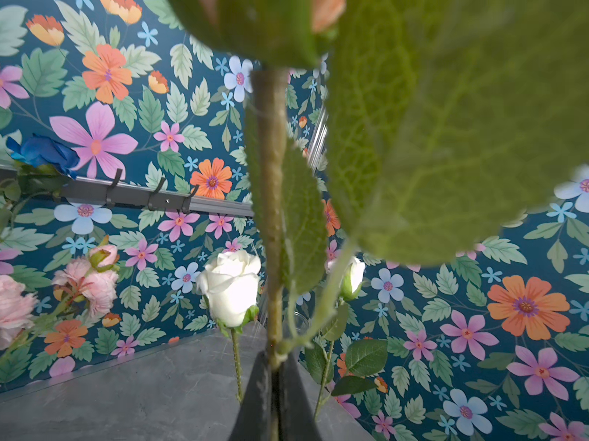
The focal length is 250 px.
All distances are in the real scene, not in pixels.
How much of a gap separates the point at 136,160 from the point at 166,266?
0.26m

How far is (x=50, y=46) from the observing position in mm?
343

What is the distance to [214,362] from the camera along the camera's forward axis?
0.66m

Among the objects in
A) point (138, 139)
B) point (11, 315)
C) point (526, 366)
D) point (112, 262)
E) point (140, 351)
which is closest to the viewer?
point (11, 315)

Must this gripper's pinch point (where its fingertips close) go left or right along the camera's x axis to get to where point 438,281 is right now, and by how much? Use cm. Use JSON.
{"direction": "right", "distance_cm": 36.1}

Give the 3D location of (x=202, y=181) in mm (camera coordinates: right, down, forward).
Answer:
(-233, -91, 605)

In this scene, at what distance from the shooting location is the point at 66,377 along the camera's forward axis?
49.1 cm

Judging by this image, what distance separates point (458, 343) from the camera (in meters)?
0.60

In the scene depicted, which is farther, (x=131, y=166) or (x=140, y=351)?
(x=140, y=351)

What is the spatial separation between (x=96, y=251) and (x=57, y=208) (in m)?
0.26

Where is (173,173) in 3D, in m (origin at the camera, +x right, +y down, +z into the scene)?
(-0.277, -0.100, 0.544)

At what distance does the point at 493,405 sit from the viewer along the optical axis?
56.0cm

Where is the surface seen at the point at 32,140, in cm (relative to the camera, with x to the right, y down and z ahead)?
(-33.3, -9.6, 29.0)

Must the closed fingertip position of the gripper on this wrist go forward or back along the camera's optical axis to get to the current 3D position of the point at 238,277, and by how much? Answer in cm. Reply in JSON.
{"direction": "forward", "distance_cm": 9.2}

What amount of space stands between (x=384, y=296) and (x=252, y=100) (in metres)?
0.73

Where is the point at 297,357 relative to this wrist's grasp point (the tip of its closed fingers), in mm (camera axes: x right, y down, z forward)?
(12, 278, 539)

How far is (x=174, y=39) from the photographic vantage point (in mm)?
454

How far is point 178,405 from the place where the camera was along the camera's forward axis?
0.52 metres

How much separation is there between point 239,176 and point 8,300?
0.52m

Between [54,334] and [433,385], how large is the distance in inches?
34.09

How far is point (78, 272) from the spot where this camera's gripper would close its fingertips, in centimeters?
30.3

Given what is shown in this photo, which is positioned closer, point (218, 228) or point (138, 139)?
point (138, 139)

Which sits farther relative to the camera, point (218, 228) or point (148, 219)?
point (218, 228)

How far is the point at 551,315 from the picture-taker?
1.694 feet

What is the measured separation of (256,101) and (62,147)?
393mm

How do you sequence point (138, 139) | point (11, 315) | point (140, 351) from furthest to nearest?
1. point (140, 351)
2. point (138, 139)
3. point (11, 315)

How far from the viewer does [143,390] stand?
522 millimetres
